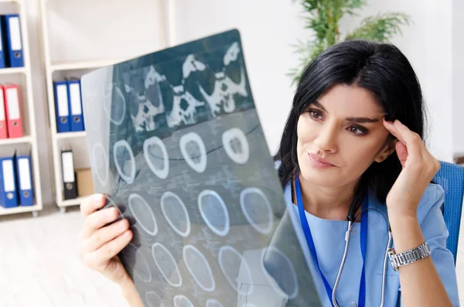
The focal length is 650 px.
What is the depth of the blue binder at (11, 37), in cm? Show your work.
Edges: (9, 14), (15, 67)
True size ≈ 30.8 cm
Size in the image = √((15 - 9)² + (67 - 14)²) = 53 px
Distance from the camera = focal length · true size / size in the image = 650 · 30.8 / 53 = 377.7 cm
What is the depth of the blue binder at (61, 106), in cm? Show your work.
Edges: (59, 81), (64, 132)
True size ≈ 30.7 cm
Size in the image = √((64 - 59)² + (132 - 81)²) = 51 px
Distance from the camera = focal length · true size / size in the image = 650 · 30.7 / 51 = 391.3 cm
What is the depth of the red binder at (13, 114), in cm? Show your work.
Edges: (10, 84), (16, 137)
True size ≈ 31.4 cm
Size in the image = √((16 - 10)² + (137 - 84)²) = 53 px
Distance from the camera = focal length · true size / size in the image = 650 · 31.4 / 53 = 385.1 cm
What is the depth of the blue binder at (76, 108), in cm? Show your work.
Edges: (72, 78), (77, 131)
True size ≈ 31.6 cm
Size in the image = √((77 - 72)² + (131 - 78)²) = 53 px
Distance from the camera = focal length · true size / size in the image = 650 · 31.6 / 53 = 387.5 cm
